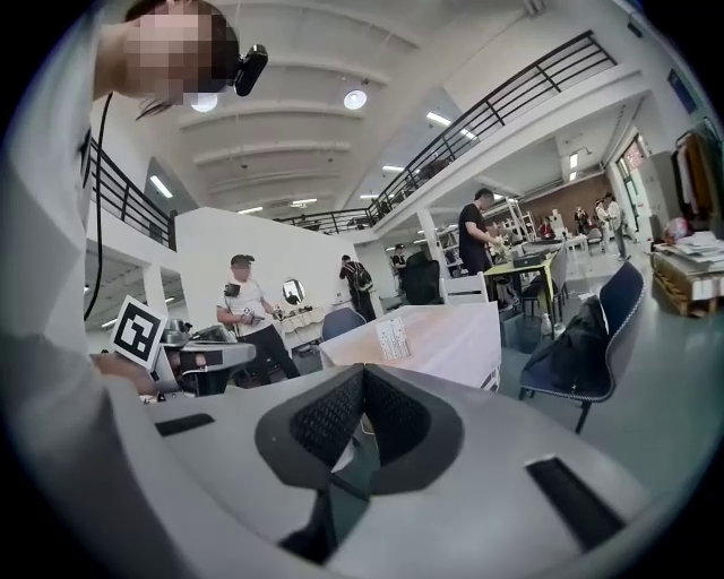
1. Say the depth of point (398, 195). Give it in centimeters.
It's 499.1 centimeters away.
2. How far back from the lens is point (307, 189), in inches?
281.9 inches or so.
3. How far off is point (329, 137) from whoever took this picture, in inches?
I'd estimate 191.6 inches.
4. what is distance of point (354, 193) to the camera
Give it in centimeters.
716.7 centimeters from the camera.
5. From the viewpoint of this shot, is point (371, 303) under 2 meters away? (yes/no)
No.
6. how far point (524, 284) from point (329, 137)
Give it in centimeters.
It comes to 696.1 centimeters.
